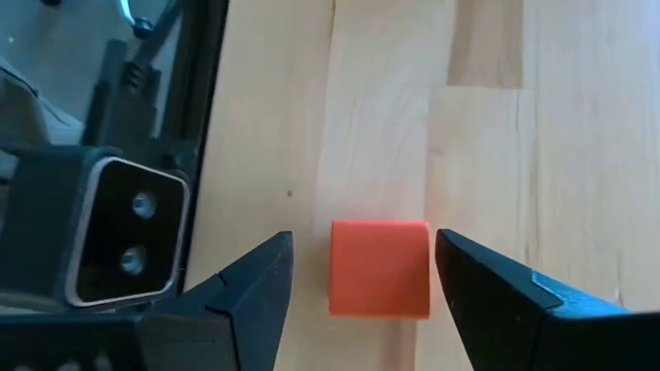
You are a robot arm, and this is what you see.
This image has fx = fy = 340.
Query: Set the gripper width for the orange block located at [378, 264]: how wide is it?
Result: 3.0 cm.
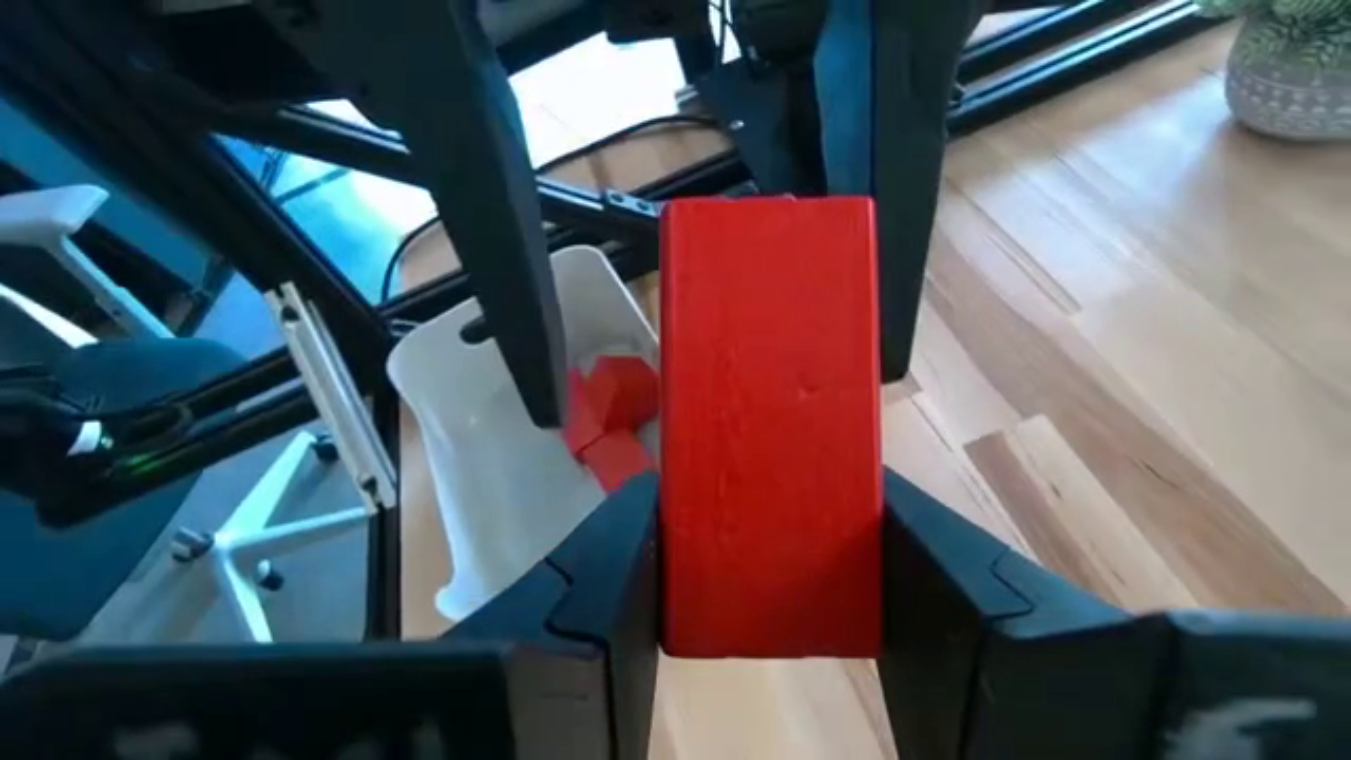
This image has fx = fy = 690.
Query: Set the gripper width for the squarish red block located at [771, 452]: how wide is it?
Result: 2.8 cm.
